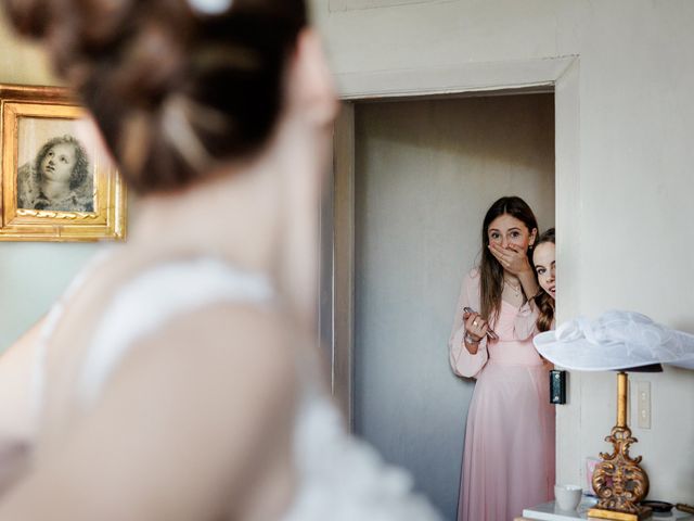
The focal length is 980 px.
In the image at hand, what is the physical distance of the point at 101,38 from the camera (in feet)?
1.15

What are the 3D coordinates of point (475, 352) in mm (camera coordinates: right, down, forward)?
(594, 423, 4535)

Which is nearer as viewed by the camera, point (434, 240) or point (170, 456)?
point (170, 456)

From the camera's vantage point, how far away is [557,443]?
2.92m

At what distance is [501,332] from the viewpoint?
14.8ft

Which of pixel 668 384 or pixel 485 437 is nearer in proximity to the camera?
pixel 668 384

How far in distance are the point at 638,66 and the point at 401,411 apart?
2.32m

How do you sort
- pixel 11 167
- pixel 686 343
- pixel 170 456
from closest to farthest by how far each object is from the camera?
pixel 170 456 < pixel 686 343 < pixel 11 167

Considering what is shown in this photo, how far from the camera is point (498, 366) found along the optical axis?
4.48 m

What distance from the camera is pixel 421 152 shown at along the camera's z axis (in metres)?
4.77

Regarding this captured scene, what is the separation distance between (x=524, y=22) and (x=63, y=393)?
280 cm

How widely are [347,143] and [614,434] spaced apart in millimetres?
1459

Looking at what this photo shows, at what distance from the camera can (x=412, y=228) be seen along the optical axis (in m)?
4.74

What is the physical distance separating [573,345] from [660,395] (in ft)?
1.09

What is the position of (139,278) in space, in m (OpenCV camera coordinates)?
(-0.07, 0.01, 0.35)

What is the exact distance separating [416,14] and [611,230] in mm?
908

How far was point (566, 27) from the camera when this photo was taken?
2.92m

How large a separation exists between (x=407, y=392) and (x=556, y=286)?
1855 mm

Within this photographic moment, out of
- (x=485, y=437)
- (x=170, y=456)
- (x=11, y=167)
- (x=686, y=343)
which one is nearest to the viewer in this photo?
(x=170, y=456)

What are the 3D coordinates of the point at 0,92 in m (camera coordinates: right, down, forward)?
(-1.10, -0.53, 3.13)

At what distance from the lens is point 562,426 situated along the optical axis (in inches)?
114

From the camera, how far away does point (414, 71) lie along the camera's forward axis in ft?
10.1

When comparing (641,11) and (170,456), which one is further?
(641,11)
